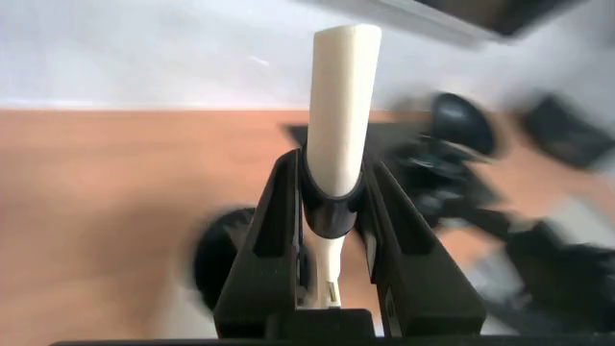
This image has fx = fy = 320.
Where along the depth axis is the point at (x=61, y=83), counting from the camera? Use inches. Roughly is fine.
Estimated at 21 in.
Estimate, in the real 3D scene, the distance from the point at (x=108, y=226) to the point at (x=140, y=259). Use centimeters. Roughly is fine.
Roughly 7 cm.
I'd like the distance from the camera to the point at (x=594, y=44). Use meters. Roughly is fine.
1.14 m or so.
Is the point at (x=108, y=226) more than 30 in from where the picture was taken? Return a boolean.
False
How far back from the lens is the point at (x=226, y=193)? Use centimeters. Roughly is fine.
60 cm from the camera.
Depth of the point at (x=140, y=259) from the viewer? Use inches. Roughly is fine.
Depth: 18 in.
